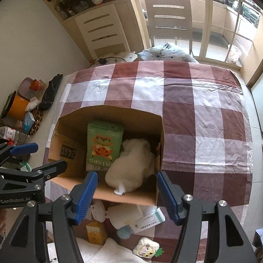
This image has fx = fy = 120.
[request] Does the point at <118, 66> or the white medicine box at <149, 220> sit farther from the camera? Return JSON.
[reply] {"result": "point at <118, 66>"}
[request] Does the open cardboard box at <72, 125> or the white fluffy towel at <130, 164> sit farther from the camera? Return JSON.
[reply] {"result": "open cardboard box"}
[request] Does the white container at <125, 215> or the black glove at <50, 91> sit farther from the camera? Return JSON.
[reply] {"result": "black glove"}
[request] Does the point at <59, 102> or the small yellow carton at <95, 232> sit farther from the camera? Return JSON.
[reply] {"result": "point at <59, 102>"}
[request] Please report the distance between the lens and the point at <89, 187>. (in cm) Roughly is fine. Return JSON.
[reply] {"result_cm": 9}
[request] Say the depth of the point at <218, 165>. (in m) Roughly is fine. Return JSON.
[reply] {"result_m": 0.27}
